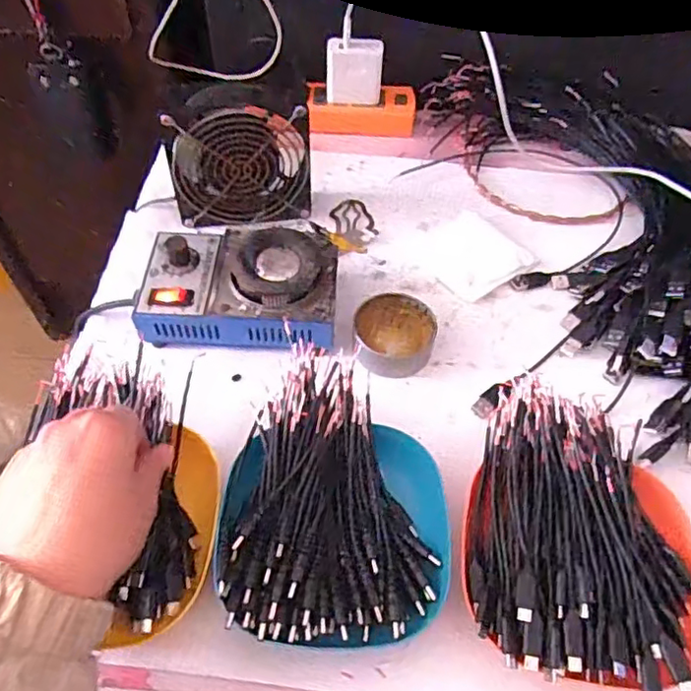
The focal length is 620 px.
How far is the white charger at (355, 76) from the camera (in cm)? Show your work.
Edge pixels: (354, 38), (354, 105)
Real size ≈ 6.9 cm
Size in the image = 105 - 38 = 67 px
Distance = focal length · real size / size in the image = 620 · 6.9 / 67 = 63.9 cm
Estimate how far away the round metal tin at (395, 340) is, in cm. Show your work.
Edge pixels: (395, 292), (395, 379)
Real size ≈ 6.8 cm
Size in the image = 379 - 292 = 87 px
Distance = focal length · real size / size in the image = 620 · 6.8 / 87 = 48.5 cm
